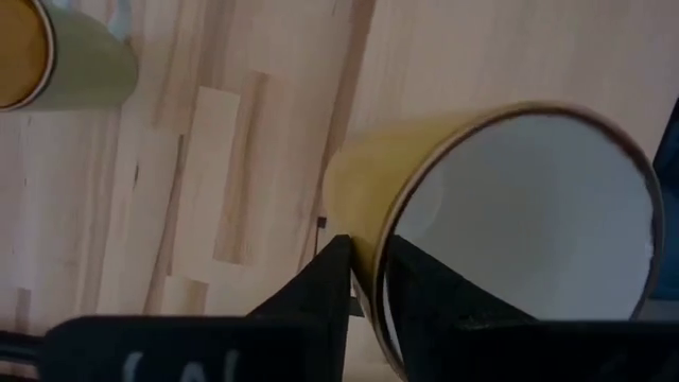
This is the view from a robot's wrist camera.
Operator: Would shoving the mug at pixel column 69, row 70 rightward bring it closer to the middle of the picture?
(1) yes
(2) no
Robot: (1)
Operator: Turning the camera which way, right or left, would succeed in moving the handle at pixel column 121, row 19 toward the centre of the frame?
(1) right
(2) left
Robot: (2)
